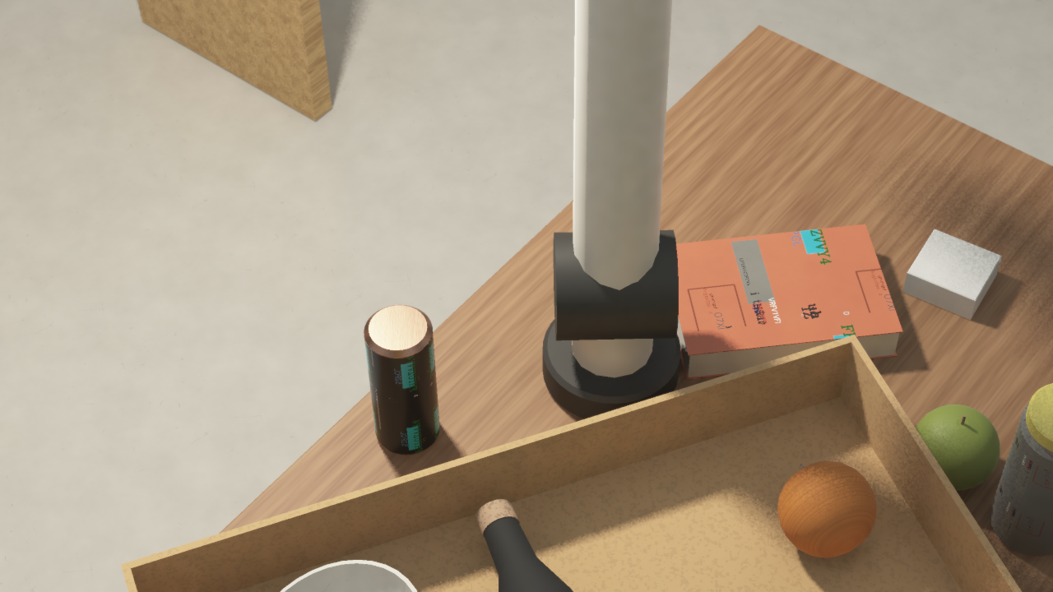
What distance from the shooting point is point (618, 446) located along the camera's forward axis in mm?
1445

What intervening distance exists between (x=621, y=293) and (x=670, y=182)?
0.30m

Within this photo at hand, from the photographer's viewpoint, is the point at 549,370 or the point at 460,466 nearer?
the point at 460,466

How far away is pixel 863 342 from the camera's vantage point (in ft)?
5.00

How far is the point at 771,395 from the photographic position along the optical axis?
4.831ft

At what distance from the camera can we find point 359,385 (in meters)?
2.35

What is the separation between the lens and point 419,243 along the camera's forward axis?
8.234ft

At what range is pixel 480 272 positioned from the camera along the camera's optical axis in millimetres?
2474

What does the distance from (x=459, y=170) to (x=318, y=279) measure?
0.910 ft

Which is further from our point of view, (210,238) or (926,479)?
(210,238)

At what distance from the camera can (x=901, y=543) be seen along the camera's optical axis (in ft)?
4.65

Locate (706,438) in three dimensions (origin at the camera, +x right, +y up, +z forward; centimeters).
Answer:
(14.7, -11.7, 148.3)

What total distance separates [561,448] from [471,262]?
1.09 m

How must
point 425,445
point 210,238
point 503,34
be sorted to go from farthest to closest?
point 503,34
point 210,238
point 425,445

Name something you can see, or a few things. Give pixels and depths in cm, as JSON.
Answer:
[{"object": "can", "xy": [402, 378], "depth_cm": 140.1}]

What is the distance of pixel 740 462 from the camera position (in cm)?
147.0

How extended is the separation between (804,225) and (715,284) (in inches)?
5.46

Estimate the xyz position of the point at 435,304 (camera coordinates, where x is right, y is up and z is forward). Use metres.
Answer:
(-0.122, -0.012, 2.437)
